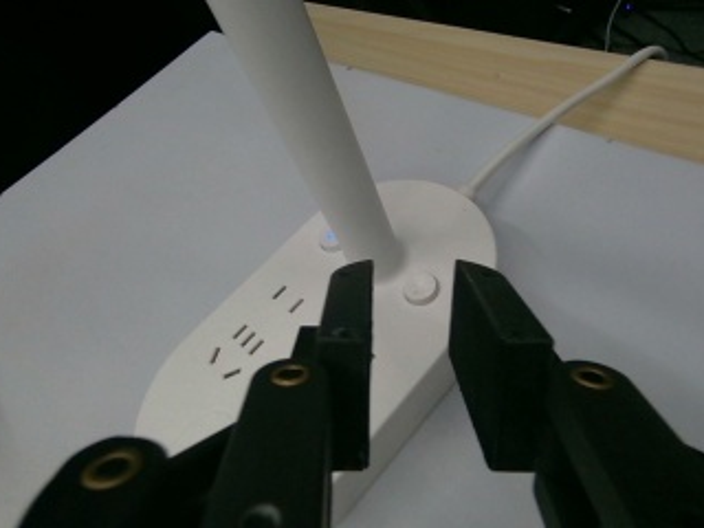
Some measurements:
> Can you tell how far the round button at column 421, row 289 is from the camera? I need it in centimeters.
19.0
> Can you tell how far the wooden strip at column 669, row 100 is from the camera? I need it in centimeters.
27.2
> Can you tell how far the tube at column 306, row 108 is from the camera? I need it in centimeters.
13.8
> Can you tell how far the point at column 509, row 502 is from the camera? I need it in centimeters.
16.5
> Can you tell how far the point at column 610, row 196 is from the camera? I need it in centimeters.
22.6
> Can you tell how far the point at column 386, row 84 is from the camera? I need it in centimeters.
33.8
